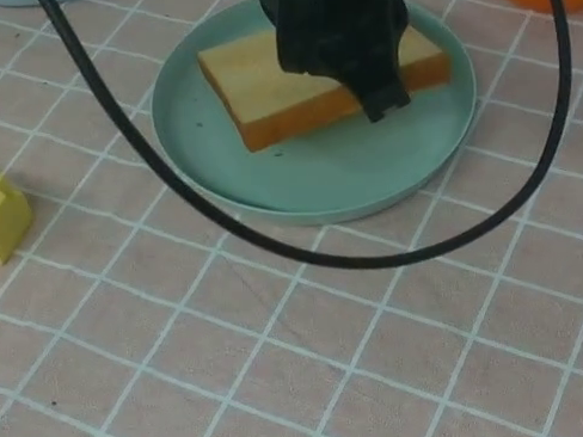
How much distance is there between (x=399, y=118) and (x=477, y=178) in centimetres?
6.0

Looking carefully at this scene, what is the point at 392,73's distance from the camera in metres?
0.522

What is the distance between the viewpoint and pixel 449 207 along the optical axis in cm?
58.8

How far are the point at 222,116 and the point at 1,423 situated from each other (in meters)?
0.223

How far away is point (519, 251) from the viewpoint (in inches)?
22.23

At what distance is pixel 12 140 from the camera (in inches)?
25.39

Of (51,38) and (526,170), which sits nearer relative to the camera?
(526,170)

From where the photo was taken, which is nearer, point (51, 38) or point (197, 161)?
point (197, 161)

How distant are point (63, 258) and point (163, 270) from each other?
56 mm

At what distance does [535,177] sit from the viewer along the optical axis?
57.5cm

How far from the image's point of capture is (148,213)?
0.600 meters

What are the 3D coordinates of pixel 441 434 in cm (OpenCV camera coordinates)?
(7.0, 10.0, 50.0)

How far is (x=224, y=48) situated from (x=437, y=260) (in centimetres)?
17.3

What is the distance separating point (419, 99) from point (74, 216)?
0.209 meters

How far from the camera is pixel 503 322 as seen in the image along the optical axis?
53.6cm

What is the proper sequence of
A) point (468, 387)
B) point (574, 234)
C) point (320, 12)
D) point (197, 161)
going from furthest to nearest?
point (197, 161)
point (574, 234)
point (468, 387)
point (320, 12)

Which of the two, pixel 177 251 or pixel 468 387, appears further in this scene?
pixel 177 251

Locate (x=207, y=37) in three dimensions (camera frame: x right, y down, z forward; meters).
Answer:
(-0.052, -0.111, 0.670)

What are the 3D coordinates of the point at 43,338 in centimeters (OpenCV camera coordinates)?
(-12.7, 6.2, 55.1)

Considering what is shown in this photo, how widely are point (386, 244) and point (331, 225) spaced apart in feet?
0.107

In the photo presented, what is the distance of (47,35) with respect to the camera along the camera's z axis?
0.705 metres

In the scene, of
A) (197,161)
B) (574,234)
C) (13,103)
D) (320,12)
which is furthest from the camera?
(13,103)

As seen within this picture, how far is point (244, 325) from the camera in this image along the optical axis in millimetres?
547
